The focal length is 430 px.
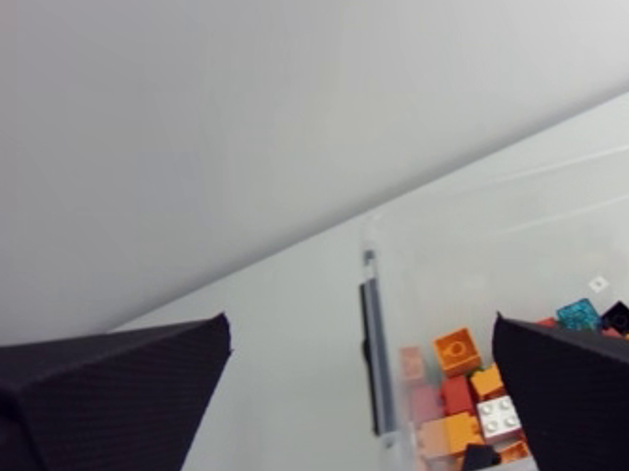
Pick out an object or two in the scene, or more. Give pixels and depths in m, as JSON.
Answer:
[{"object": "container", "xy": [622, 175], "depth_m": 0.241}]

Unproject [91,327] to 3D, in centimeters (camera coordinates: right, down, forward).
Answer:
(-33.9, 14.0, 57.1)

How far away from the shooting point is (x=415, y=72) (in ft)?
1.593

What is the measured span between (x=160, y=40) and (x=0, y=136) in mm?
224

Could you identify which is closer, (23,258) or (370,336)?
(370,336)

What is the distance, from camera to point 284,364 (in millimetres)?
428

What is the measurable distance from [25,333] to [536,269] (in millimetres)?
684

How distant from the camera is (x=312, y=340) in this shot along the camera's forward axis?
440 mm

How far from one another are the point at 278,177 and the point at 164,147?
0.145m

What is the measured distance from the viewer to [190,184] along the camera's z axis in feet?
1.625

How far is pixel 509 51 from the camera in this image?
0.496m

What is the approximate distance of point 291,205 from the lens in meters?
0.548

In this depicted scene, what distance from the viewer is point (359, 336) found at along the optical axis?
42.3 centimetres

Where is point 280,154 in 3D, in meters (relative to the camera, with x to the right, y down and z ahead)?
(-0.041, -0.097, 0.505)

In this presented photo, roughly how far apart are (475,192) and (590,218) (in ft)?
0.307

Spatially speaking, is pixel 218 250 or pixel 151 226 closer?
pixel 151 226

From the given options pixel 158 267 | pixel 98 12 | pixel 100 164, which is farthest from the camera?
pixel 158 267

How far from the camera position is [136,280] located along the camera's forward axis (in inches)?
21.59
